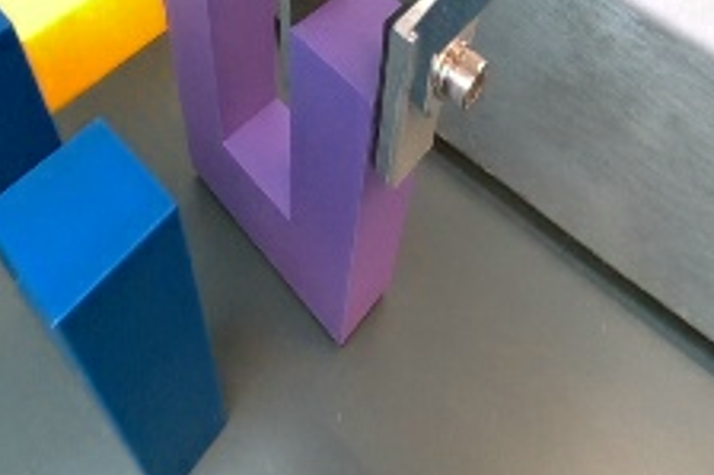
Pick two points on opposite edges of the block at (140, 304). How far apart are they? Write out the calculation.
True span ≈ 3.1 cm
Edge pixels: (68, 352), (190, 271)
Span in pixels = √((190 − 68)² + (352 − 271)²) = 146 px
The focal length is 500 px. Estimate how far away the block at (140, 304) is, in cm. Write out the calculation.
Depth = focal length × true span ÷ span in pixels = 500 × 3.1 ÷ 146 = 10.6 cm
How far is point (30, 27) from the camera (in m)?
0.232
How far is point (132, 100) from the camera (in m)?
0.265
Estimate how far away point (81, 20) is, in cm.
24.7
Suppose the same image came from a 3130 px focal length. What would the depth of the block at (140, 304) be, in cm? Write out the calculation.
Depth = focal length × true span ÷ span in pixels = 3130 × 3.1 ÷ 146 = 66.5 cm
